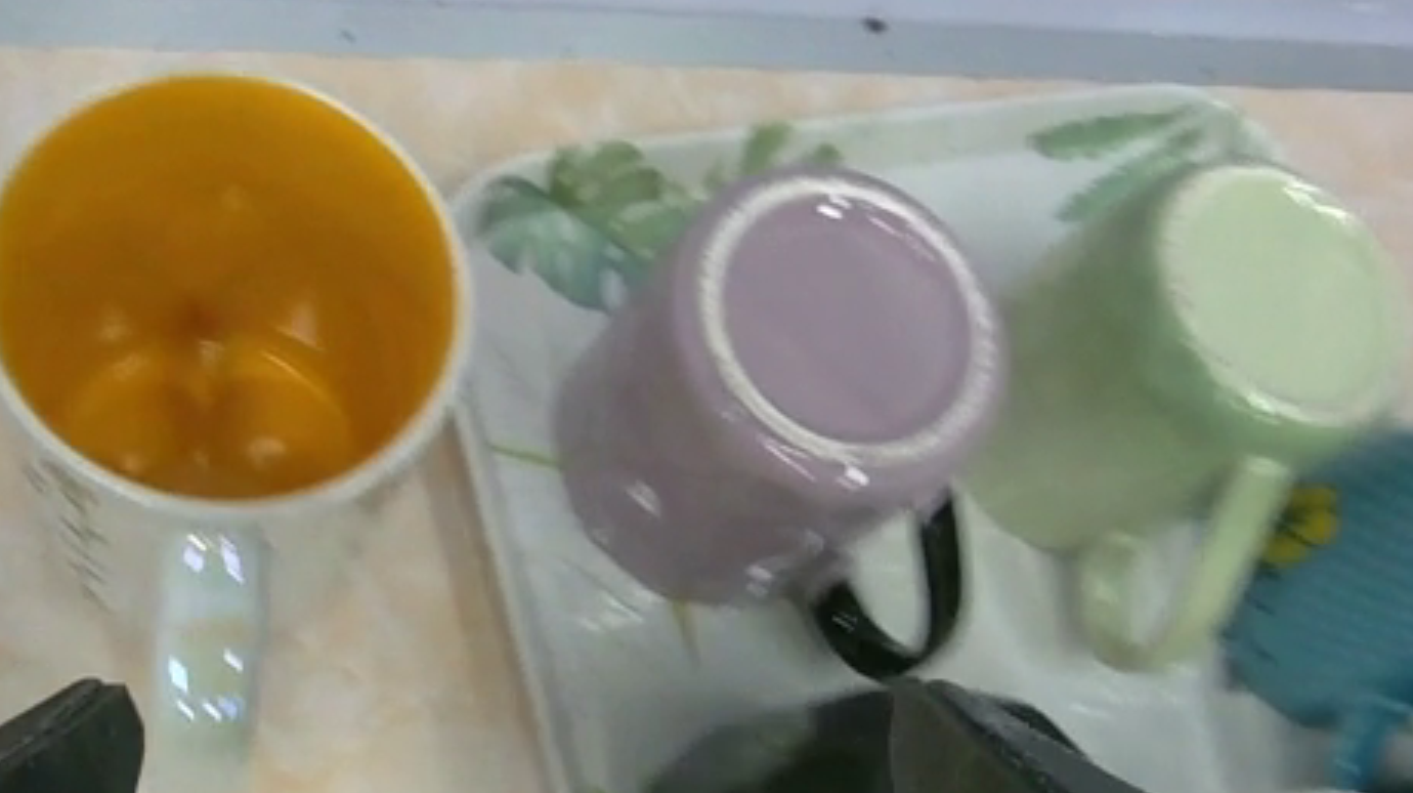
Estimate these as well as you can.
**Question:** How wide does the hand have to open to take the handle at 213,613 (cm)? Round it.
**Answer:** 2 centimetres

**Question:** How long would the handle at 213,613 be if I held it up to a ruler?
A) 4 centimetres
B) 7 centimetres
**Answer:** A)

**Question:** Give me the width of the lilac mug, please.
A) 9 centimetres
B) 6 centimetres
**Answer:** A)

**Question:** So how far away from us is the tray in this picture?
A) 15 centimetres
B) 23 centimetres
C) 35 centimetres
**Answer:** C)

